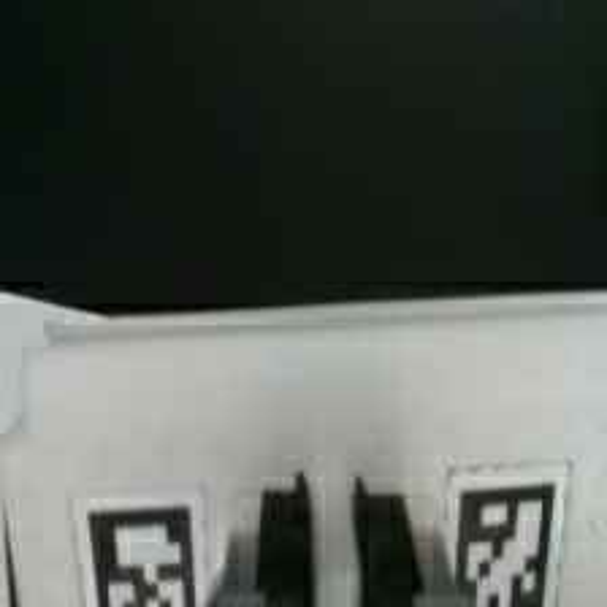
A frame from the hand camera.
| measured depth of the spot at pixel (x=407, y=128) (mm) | 147 |
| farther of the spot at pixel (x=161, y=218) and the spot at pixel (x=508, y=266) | spot at pixel (x=161, y=218) |
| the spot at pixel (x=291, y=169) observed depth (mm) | 160 |
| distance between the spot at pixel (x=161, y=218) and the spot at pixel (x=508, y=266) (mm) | 132 |
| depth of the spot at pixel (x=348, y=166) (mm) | 154 |
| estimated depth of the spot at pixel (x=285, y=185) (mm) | 161 |
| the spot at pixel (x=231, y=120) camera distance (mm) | 165 |
